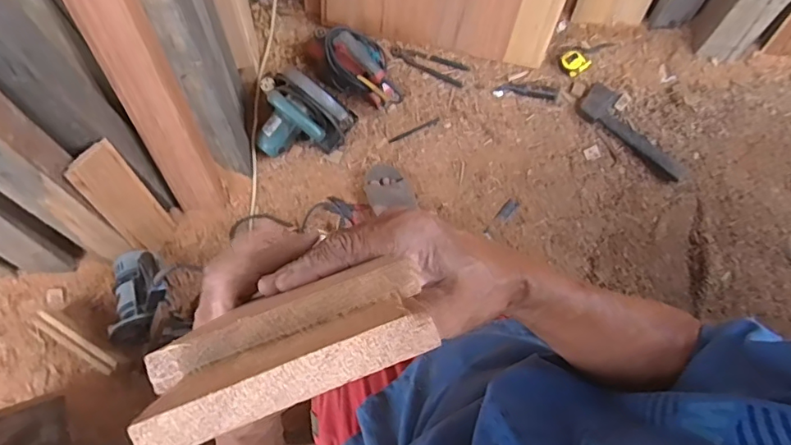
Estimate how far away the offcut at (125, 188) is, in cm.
117.0
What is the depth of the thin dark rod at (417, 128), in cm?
139.1
